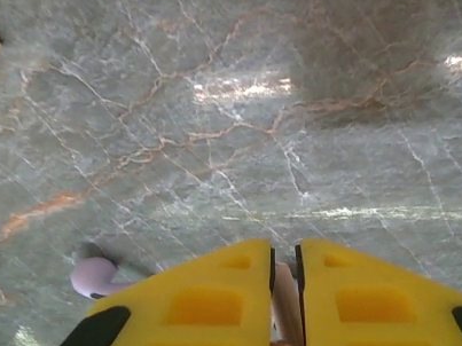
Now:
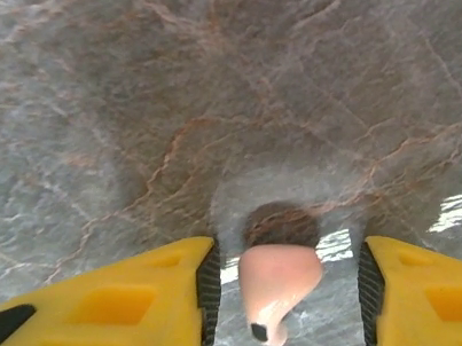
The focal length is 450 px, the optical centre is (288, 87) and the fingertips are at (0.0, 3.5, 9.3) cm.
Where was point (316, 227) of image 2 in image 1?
[330, 120]
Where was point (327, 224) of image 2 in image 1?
[339, 120]
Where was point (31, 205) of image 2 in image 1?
[122, 53]
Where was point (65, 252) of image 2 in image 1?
[138, 97]
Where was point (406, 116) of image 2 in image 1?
[418, 41]
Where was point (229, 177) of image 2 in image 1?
[272, 62]
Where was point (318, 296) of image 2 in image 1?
[320, 181]
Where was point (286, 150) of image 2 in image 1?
[319, 49]
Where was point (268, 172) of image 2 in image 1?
[302, 65]
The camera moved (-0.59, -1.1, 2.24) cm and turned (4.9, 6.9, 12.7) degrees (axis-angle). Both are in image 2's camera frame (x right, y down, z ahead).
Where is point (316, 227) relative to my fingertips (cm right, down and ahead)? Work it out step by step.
Match in image 1: (330, 120)
Lens distortion: small
Without the rotation = (330, 120) rotated by (-4.9, -6.9, -12.7) degrees = (287, 154)
Shift in y = 154 - 227 = -73 px
Pixels from centre = 154 - 87 = 67 px
Depth = (focal length * move down - pixels from centre * move ahead) / shift = (450 * (-1.1) - 67 * 2.24) / (-73) = (-495 - 150.08) / (-73) = -645.08 / (-73) = 8.8 cm
Right of the camera = (x - centre x) * depth / focal length = (316 - 288) * 8.8 / 450 = 0.5 cm
Down from the camera = (y - centre y) * depth / focal length = (227 - 87) * 8.8 / 450 = 2.7 cm
From the fingertips = (right, down, depth) - fingertips = (0.5, 2.7, 8.8) - (0.0, 3.5, 9.3) = (0.5, -0.8, -0.5) cm
Would closing now pinch that exact spot? yes
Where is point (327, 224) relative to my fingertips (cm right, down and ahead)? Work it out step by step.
Match in image 1: (339, 120)
Lens distortion: small
Without the rotation = (339, 120) rotated by (-4.9, -6.9, -12.7) degrees = (295, 152)
Shift in y = 152 - 224 = -72 px
Pixels from centre = 152 - 87 = 65 px
Depth = (focal length * move down - pixels from centre * move ahead) / shift = (450 * (-1.1) - 65 * 2.24) / (-72) = (-495 - 145.6) / (-72) = -640.6 / (-72) = 8.9 cm
Right of the camera = (x - centre x) * depth / focal length = (327 - 288) * 8.9 / 450 = 0.8 cm
Down from the camera = (y - centre y) * depth / focal length = (224 - 87) * 8.9 / 450 = 2.7 cm
From the fingertips = (right, down, depth) - fingertips = (0.8, 2.7, 8.9) - (0.0, 3.5, 9.3) = (0.8, -0.8, -0.4) cm
Would closing now pinch that exact spot? yes
